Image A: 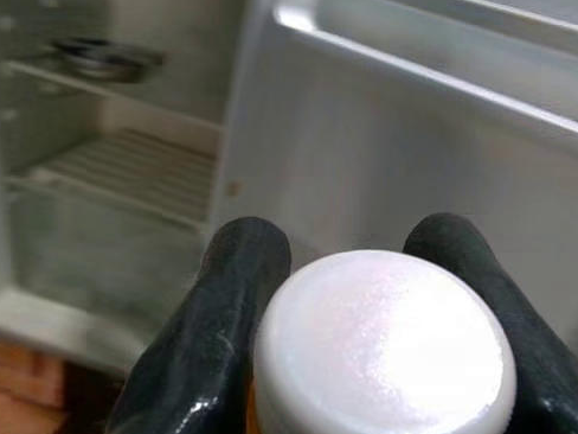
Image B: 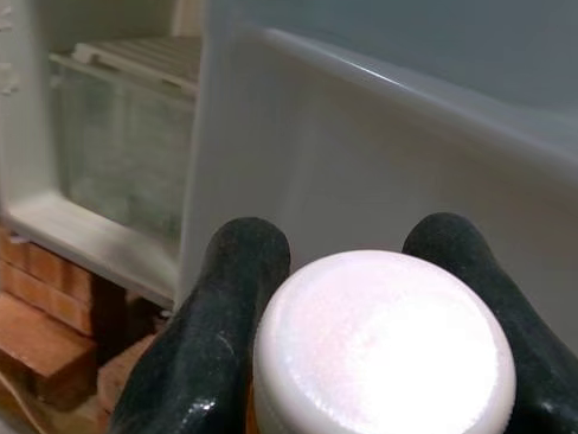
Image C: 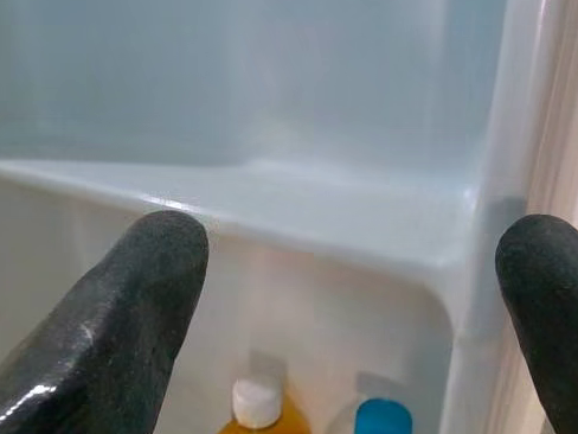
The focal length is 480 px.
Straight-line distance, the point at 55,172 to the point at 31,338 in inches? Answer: about 8.6 inches
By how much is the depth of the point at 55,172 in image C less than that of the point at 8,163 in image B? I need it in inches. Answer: 17.2 inches
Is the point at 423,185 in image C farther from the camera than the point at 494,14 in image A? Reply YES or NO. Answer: NO
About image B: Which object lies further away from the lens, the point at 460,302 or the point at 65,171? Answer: the point at 65,171
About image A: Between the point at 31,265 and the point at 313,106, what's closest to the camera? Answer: the point at 313,106
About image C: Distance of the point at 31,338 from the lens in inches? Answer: about 2.5 inches
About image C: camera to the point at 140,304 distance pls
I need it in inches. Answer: about 2.8 inches
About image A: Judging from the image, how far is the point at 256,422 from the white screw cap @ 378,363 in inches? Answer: about 0.7 inches
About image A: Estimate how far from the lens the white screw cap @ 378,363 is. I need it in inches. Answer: about 2.2 inches
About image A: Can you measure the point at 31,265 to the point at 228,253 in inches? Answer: about 34.8 inches
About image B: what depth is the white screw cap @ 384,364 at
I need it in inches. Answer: about 2.2 inches
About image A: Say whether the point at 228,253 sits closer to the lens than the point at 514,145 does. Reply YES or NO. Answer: YES
